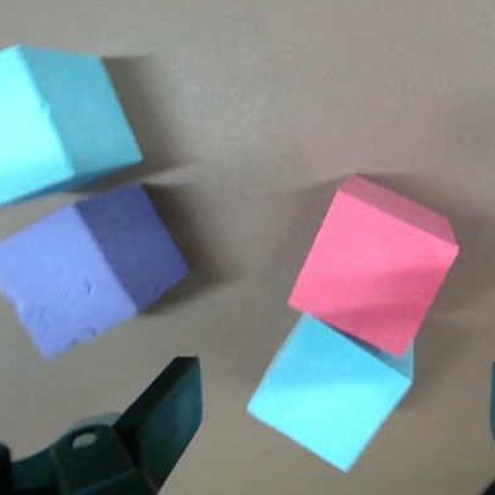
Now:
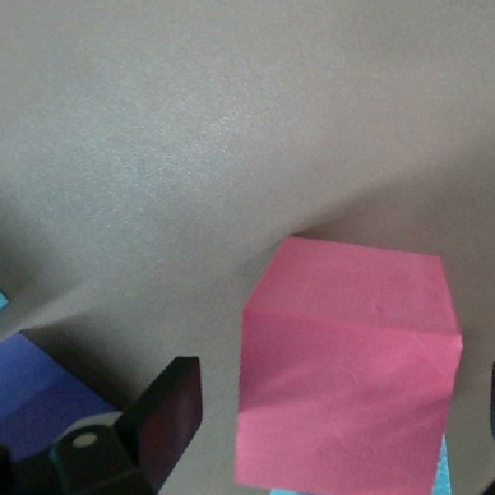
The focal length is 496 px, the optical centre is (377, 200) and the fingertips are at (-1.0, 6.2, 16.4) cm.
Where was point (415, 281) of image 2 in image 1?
[432, 219]
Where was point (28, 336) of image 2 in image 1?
[146, 188]
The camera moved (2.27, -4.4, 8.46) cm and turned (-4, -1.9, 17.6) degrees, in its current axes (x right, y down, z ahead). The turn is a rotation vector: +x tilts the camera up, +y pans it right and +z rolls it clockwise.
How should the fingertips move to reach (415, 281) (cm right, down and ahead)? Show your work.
In image 1: (432, 219)
Lens distortion: small
Without the rotation = (432, 219) rotated by (4, 1.9, -17.6) degrees = (446, 165)
Disparity in y = 165 - 281 = -116 px
Pixels from centre = 165 - 200 = -35 px
Depth = (focal length · move down - pixels from centre · move ahead) / disparity = (496 · (-4.4) - (-35) · 8.46) / (-116) = (-2182.4 - (-296.1)) / (-116) = -1886.3 / (-116) = 16.3 cm
Right of the camera = (x - centre x) · depth / focal length = (415 - 377) · 16.3 / 496 = 1.2 cm
Down from the camera = (y - centre y) · depth / focal length = (281 - 200) · 16.3 / 496 = 2.7 cm
From the fingertips = (right, down, depth) - fingertips = (1.2, 2.7, 16.3) - (-1.0, 6.2, 16.4) = (2.2, -3.5, -0.1) cm
Between the fingers? no
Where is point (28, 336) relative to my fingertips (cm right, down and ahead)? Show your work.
In image 1: (146, 188)
Lens distortion: small
Without the rotation = (146, 188) rotated by (4, 1.9, -17.6) degrees = (167, 221)
Disparity in x = 167 - 28 = 139 px
Pixels from centre = 167 - 377 = -210 px
Depth = (focal length · move right - pixels from centre · move ahead) / disparity = (496 · 2.27 - (-210) · 8.46) / 139 = (1125.92 - (-1776.6)) / 139 = 2902.52 / 139 = 20.9 cm
Right of the camera ≈ -14.9 cm
Down from the camera ≈ 5.8 cm
From the fingertips = (right, down, depth) - fingertips = (-14.9, 5.8, 20.9) - (-1.0, 6.2, 16.4) = (-13.9, -0.4, 4.5) cm
Between the fingers? no
